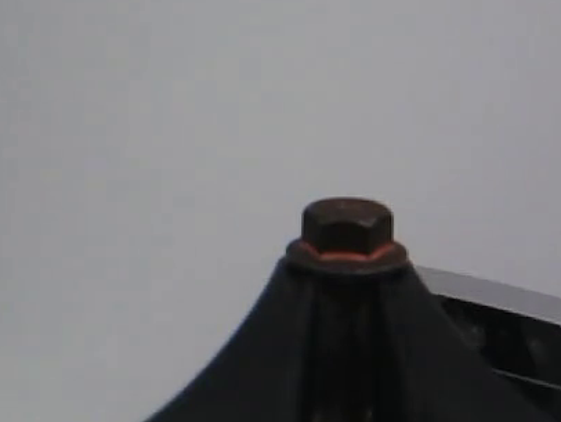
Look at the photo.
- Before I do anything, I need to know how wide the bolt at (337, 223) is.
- 1.5 cm.
